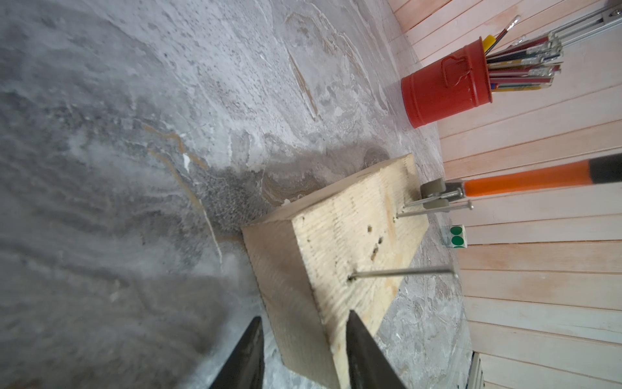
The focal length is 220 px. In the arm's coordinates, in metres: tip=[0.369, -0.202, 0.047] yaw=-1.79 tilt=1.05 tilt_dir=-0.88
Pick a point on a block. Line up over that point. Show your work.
Block: at (338, 232)
Spot straight below the gripper: (305, 322)
Error right in the picture ≈ 0.014 m
Error up in the picture ≈ 0.038 m
Picture right, in the arm's axes = (cos(yaw), sin(yaw)) = (cos(-1.79), sin(-1.79)) = (-0.217, -0.976)
Picture up, in the arm's axes = (-sin(yaw), cos(yaw)) = (0.976, -0.217)
Move = error right · picture right + error up · picture up = 0.014 · (-0.217, -0.976) + 0.038 · (0.976, -0.217) = (0.034, -0.022) m
Goal = tip + move = (0.369, -0.202) + (0.034, -0.022) = (0.403, -0.224) m
Distance to move = √(0.034² + (-0.022)²) = 0.040 m
Lined up to begin with (within 0.02 m)? 0.040 ≥ 0.02, so no
